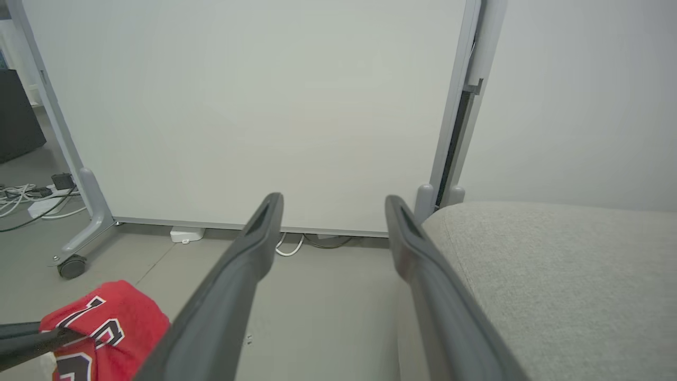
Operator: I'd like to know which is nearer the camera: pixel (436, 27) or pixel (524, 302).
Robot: pixel (524, 302)
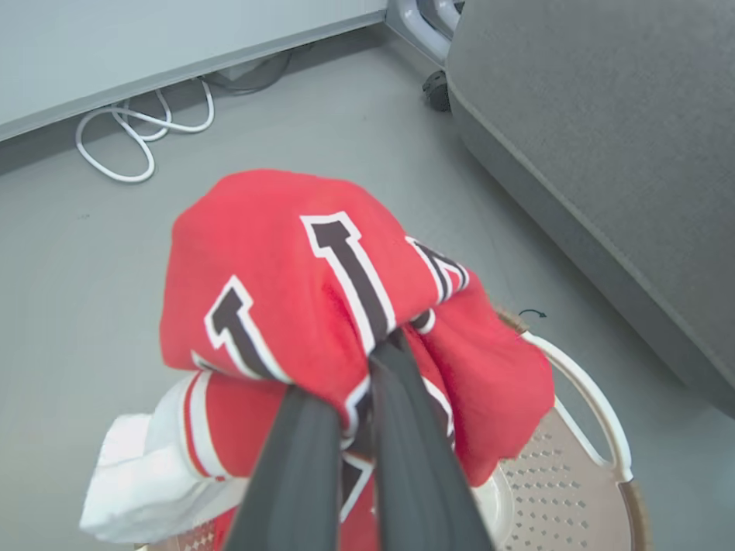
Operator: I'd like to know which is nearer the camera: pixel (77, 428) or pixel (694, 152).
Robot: pixel (694, 152)
